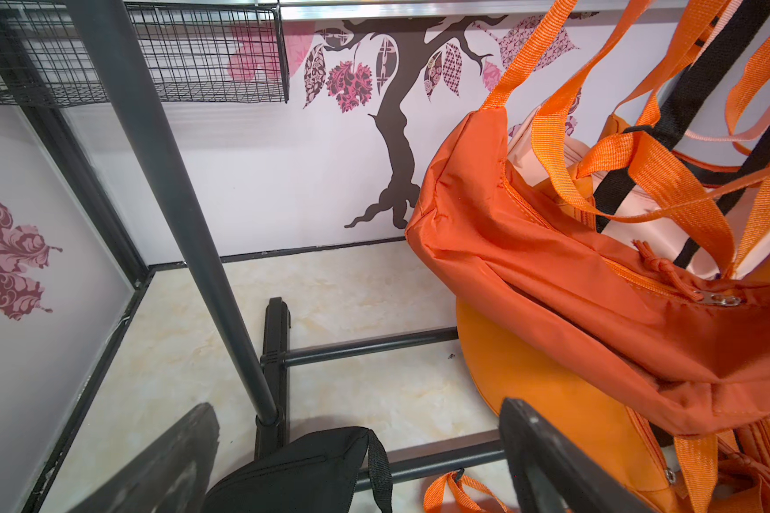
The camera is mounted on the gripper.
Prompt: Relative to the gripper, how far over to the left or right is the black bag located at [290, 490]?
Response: left 6.4 centimetres

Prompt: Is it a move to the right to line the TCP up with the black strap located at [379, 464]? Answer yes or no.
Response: yes

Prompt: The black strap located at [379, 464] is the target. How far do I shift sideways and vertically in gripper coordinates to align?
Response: right 2.7 centimetres; down 24.2 centimetres

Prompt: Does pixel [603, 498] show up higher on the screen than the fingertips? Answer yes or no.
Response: no

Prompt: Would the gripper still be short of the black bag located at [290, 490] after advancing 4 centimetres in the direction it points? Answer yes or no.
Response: yes

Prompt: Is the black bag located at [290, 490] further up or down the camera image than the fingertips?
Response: down

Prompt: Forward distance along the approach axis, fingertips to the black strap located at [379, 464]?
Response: roughly 12.4 centimetres

